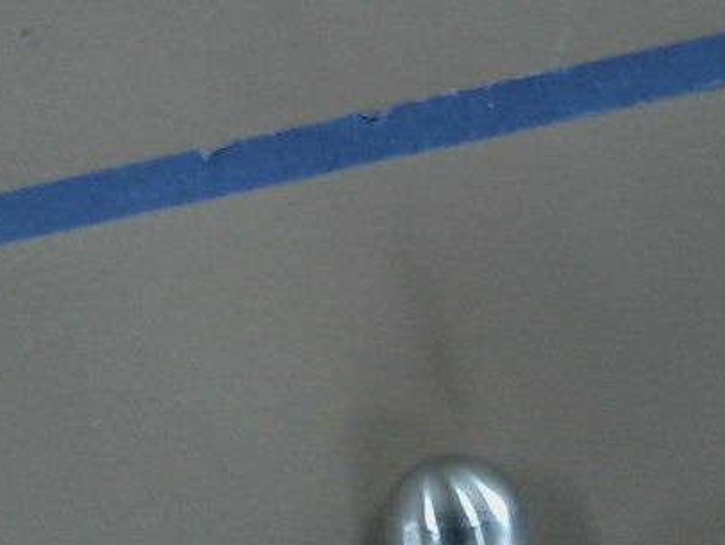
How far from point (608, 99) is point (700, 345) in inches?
1.95

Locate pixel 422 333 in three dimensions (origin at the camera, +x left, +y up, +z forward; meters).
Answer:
(-0.011, -0.012, 0.157)

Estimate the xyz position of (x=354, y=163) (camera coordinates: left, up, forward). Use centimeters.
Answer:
(0.2, 2.1, 15.8)

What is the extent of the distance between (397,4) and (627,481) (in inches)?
3.94

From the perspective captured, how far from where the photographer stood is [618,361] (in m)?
0.15

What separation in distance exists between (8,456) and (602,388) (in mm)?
114

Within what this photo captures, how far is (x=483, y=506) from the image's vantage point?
153 millimetres

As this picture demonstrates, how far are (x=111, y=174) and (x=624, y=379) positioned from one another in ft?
0.34

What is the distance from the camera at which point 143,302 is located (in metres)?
0.16

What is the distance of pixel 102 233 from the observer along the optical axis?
16.1cm

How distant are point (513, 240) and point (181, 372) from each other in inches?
2.68

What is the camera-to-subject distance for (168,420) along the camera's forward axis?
161mm

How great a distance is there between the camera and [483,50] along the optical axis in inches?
6.16

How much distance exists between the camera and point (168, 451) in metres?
0.16

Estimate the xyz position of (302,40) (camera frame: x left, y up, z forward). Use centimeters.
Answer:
(1.1, 4.4, 15.9)

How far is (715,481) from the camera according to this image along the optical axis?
154 millimetres

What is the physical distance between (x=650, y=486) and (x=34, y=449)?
0.385ft

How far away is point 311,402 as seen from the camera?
159 millimetres
